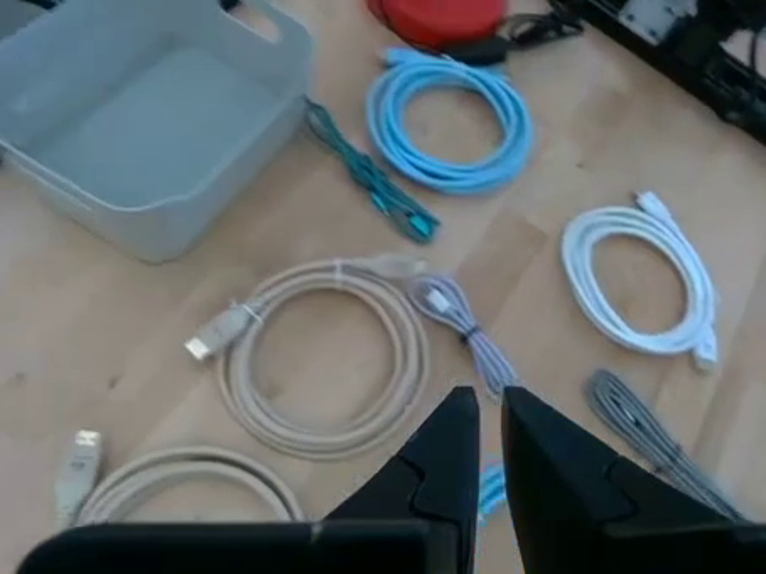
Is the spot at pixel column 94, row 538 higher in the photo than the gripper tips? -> no
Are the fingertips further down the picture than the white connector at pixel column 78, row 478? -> no
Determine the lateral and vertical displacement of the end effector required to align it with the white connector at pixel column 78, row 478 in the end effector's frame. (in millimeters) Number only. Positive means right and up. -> -219, -145
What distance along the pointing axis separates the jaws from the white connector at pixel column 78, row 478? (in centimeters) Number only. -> 16.6
